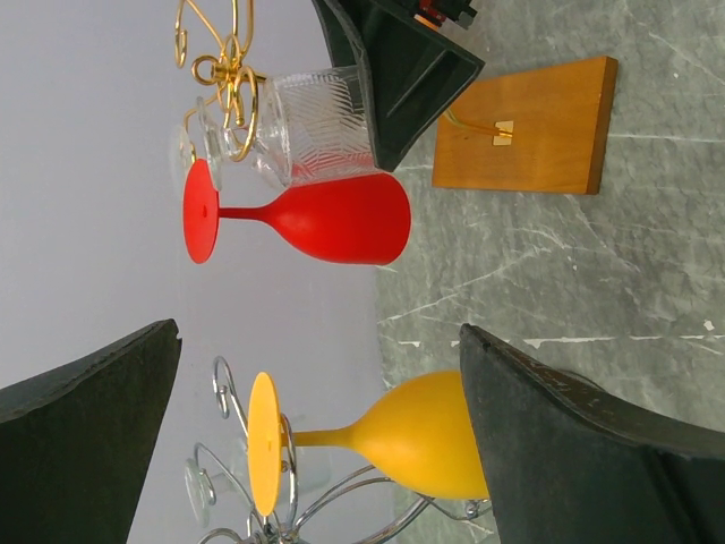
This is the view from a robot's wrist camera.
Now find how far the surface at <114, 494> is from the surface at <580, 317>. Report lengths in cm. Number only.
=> 46.1
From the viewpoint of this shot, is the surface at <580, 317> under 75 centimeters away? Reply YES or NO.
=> YES.
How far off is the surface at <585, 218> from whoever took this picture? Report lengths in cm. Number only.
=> 47.7
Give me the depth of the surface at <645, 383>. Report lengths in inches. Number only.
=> 17.0
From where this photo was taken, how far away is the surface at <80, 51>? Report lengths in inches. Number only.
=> 23.2
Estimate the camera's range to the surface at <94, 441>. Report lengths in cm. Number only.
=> 9.5
